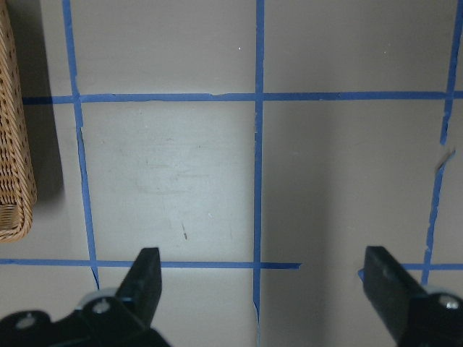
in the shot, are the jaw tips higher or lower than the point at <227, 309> Higher
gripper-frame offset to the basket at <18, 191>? Left: 0.282 m, down: 0.035 m, forward: 0.240 m
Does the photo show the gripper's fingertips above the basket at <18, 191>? No
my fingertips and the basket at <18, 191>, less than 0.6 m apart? Yes
